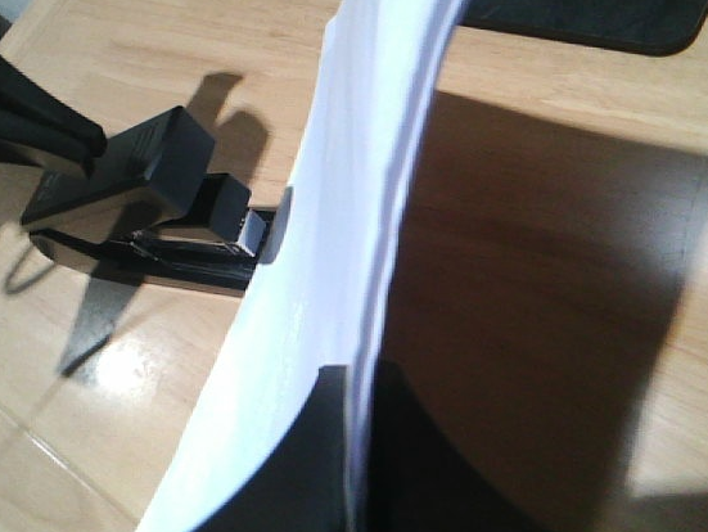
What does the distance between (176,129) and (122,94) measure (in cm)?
21.0

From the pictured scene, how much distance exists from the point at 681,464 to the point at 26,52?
45.8 centimetres

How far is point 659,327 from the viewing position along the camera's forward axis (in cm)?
20.5

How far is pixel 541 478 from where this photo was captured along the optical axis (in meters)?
0.198

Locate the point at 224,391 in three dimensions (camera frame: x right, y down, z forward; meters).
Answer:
(-0.050, 0.049, 0.251)

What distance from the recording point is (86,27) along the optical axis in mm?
426

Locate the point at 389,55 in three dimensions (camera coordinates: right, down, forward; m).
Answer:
(0.007, -0.038, 0.114)

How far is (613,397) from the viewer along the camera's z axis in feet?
0.657

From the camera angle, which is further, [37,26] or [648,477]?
[37,26]

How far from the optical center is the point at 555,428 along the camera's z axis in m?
0.202

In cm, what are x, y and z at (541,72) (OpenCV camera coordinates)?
(7.8, -8.0, 26.3)

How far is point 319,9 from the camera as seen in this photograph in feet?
1.088

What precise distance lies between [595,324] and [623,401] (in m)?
0.026

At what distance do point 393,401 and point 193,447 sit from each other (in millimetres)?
172

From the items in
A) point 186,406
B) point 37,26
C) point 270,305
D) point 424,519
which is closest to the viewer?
point 424,519

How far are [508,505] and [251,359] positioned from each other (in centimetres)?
16.7

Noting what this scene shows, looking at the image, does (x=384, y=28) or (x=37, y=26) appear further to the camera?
(x=37, y=26)

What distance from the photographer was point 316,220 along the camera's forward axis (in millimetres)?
185

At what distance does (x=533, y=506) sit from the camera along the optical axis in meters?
0.195

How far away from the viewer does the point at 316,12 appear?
0.332 m

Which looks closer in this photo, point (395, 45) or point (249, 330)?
point (395, 45)

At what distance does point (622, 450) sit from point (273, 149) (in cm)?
19.3

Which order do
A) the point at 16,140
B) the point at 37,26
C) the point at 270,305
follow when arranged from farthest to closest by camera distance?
1. the point at 37,26
2. the point at 270,305
3. the point at 16,140
